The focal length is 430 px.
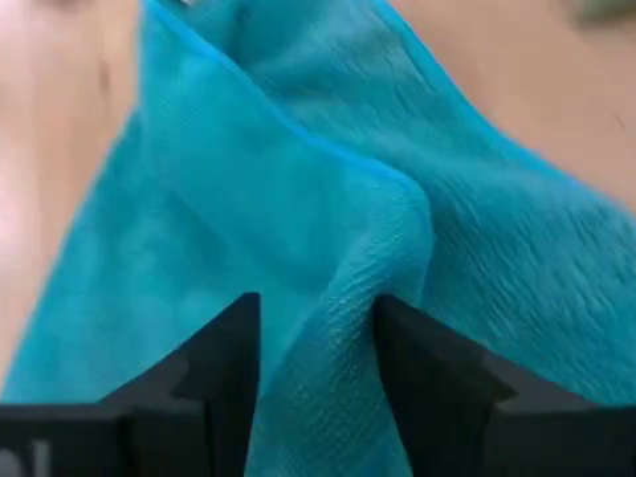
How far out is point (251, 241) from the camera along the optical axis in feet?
0.48

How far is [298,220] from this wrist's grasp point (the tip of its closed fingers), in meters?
0.04

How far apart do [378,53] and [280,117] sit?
46 millimetres

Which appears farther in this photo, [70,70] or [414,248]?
[70,70]

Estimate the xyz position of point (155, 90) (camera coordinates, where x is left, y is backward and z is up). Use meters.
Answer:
(0.065, -0.168, 0.059)

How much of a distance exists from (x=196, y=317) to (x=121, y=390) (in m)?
0.08

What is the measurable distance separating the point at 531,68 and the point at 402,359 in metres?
0.12

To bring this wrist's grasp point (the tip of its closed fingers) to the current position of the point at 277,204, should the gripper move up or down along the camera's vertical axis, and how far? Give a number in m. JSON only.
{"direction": "up", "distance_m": 0.030}

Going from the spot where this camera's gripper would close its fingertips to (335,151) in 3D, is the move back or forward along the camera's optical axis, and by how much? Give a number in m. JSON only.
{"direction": "forward", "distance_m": 0.031}

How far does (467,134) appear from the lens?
0.15m

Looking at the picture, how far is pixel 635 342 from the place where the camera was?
4.44 inches

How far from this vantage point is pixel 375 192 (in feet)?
0.41

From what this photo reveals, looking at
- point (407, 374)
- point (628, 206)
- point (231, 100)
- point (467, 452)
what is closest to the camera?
point (467, 452)

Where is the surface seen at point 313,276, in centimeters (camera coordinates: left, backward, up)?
(0.2, -13.3, -1.1)

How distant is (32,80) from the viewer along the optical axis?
0.765 feet

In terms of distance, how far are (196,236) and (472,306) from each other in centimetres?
9.5

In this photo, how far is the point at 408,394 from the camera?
0.09 meters

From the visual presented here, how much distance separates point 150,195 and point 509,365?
14.2 cm

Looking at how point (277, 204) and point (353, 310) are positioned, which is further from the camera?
point (277, 204)

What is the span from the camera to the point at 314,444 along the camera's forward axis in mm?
106

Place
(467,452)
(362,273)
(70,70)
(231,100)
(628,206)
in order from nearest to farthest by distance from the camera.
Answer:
(467,452)
(362,273)
(628,206)
(231,100)
(70,70)

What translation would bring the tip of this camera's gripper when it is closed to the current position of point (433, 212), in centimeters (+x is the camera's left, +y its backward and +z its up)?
(-3.2, -2.4, 2.6)

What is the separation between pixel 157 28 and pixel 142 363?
13.7cm

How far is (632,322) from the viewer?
0.11m

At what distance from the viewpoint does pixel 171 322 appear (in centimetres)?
14.4

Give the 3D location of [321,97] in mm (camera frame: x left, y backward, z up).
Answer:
(-1, -169, 55)

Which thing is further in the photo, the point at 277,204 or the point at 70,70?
the point at 70,70
